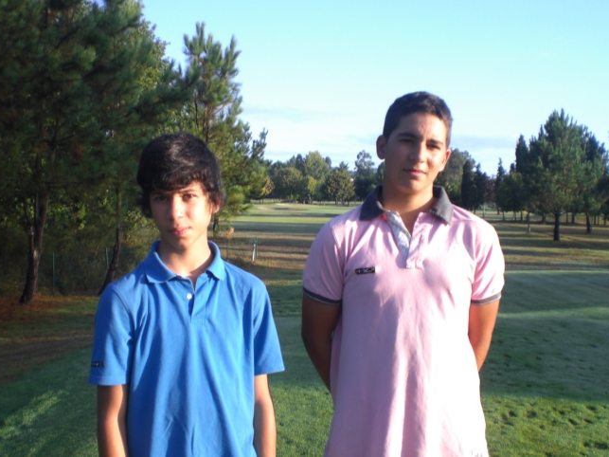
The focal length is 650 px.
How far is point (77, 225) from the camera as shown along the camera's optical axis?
1890 cm

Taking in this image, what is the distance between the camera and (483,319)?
2770mm

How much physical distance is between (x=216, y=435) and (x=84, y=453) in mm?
3009

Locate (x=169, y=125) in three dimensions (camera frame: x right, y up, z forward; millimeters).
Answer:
(-3818, 2896, 18246)

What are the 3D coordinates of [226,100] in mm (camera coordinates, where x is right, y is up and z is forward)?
(-2616, 4288, 21837)

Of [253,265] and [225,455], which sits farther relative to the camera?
[253,265]

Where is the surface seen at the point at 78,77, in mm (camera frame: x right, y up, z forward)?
(-4596, 3067, 13102)

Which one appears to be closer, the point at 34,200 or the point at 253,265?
the point at 34,200

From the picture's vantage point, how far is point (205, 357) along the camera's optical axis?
7.54ft

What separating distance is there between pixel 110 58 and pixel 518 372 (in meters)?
10.6

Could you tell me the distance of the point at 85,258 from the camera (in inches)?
775

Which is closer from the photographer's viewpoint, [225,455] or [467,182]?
[225,455]

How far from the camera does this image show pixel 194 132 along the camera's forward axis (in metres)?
20.0

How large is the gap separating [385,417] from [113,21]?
13.1 m

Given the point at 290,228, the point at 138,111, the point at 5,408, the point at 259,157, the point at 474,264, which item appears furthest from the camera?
the point at 290,228

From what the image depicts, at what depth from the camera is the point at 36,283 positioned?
17310 mm

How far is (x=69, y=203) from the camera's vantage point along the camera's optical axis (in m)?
18.0

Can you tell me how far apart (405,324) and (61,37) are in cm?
1334

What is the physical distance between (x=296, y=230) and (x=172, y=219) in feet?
168

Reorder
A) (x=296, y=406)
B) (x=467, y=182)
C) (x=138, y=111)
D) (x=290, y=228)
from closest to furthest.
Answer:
(x=296, y=406), (x=138, y=111), (x=290, y=228), (x=467, y=182)

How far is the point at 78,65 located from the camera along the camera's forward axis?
42.6 feet

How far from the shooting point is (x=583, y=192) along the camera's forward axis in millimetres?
48985

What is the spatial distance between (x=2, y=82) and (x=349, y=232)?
1124cm
